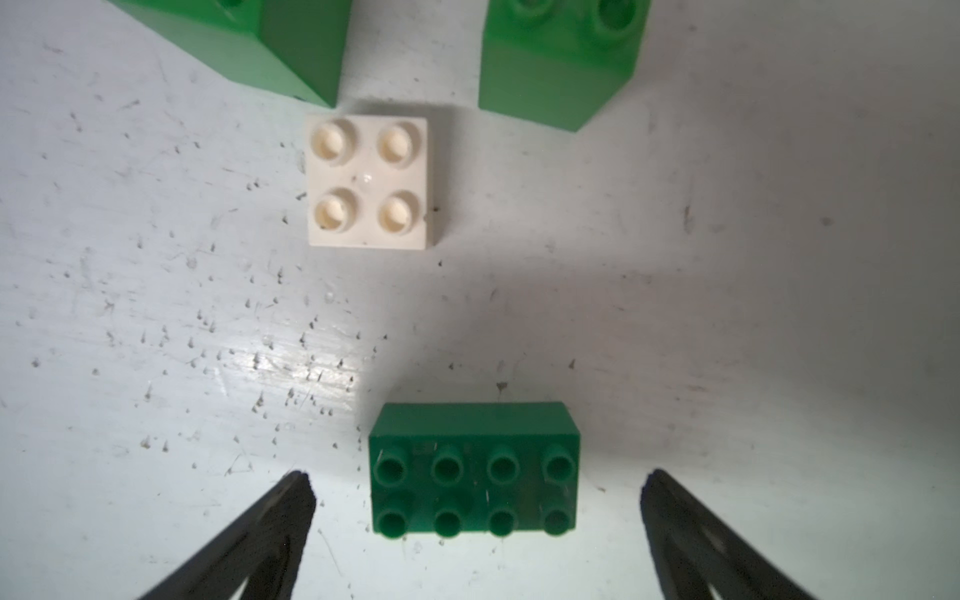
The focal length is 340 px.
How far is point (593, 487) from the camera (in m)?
0.12
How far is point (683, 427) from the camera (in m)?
0.12
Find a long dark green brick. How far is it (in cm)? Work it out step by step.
Position in the image: (474, 470)
Edges: (369, 471), (578, 469)
Size in the image = sqrt((578 - 369)^2 + (471 - 469)^2) = 209 px
True size ≈ 6.0 cm
Depth = focal length * true size / size in the image = 340 * 6.0 / 209 = 9.8 cm
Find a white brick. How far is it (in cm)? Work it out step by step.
Position in the image: (369, 181)
Edges: (306, 179), (428, 183)
Size in the image = sqrt((428 - 306)^2 + (183 - 179)^2) = 122 px
True size ≈ 3.2 cm
Depth = focal length * true size / size in the image = 340 * 3.2 / 122 = 8.9 cm
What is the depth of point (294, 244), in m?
0.11
